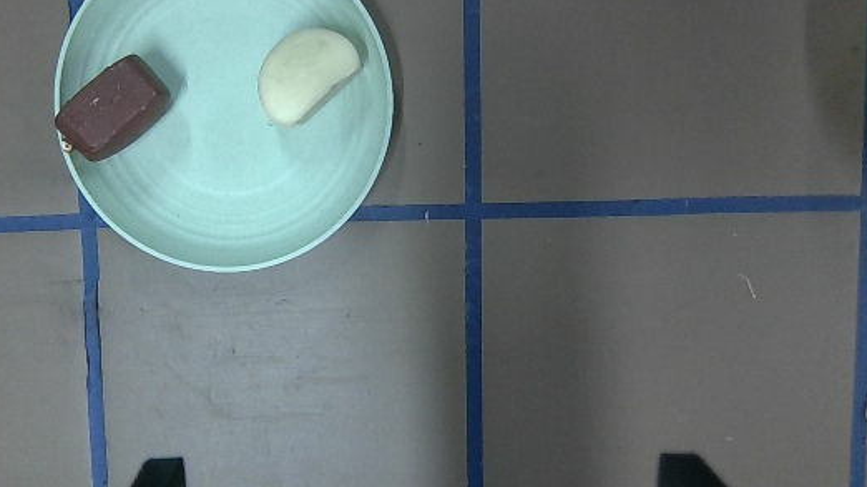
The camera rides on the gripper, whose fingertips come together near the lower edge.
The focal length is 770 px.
1. Give me the side offset to the plate at <221, 188>, measured from the fingertips. Answer in mm.
Left: 96 mm.
2. How far is the plate at <221, 188> displaced vertically from the end effector's aim, in the end effector frame (mm)?
Up: 30 mm.
3. Can you tell how far the plate at <221, 188> is from the camera (mm)?
475 mm.
